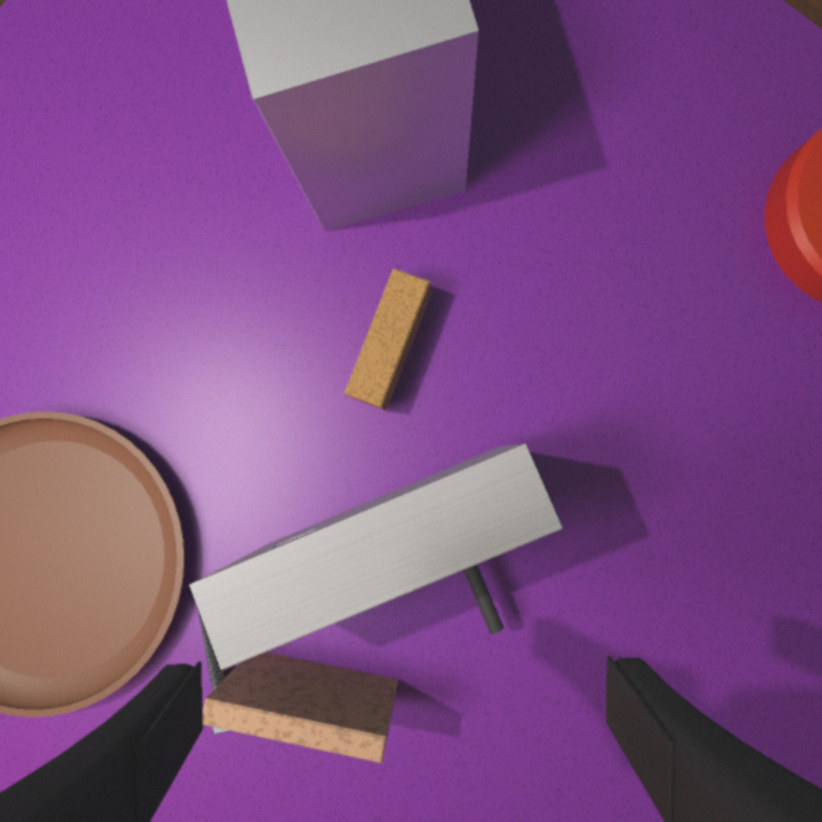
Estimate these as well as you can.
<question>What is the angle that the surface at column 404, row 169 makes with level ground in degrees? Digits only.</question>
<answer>90</answer>
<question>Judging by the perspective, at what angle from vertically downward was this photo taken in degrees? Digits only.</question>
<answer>5</answer>
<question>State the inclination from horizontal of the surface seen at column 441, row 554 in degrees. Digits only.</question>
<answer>0</answer>
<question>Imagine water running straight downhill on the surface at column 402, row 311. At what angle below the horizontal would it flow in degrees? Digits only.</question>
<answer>0</answer>
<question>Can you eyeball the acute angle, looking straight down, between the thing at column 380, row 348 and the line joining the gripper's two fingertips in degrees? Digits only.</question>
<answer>68</answer>
